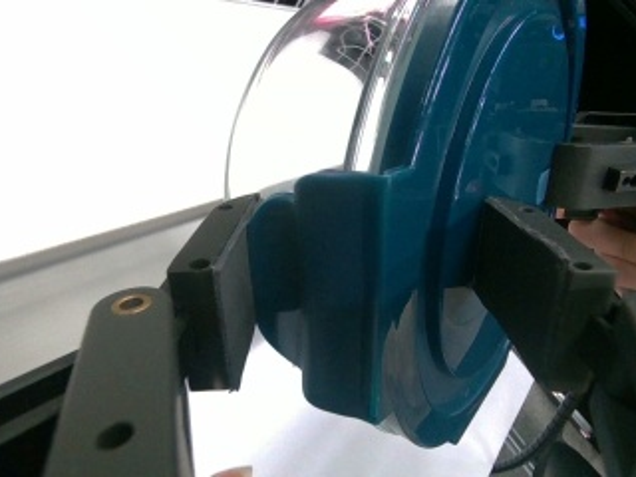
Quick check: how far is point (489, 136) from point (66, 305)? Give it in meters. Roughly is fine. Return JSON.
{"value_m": 0.33}
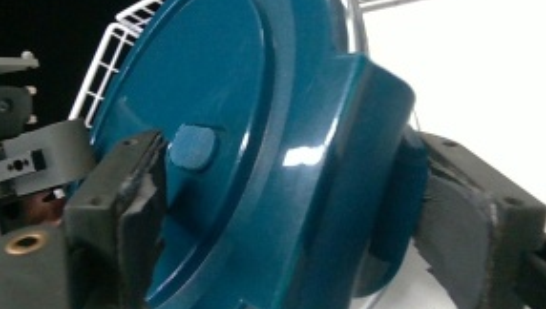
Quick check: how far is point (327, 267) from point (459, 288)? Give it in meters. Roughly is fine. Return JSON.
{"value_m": 0.03}
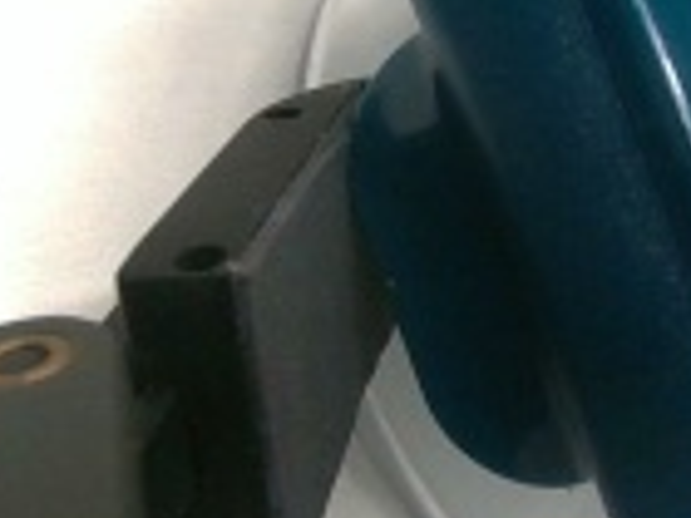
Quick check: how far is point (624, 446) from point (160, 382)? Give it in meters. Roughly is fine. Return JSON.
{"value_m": 0.03}
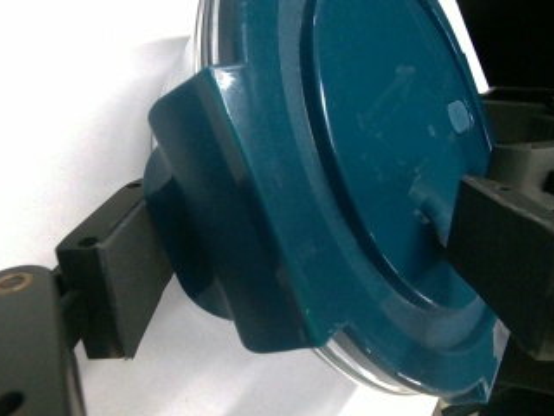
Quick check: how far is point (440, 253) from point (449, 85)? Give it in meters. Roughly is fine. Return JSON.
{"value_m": 0.06}
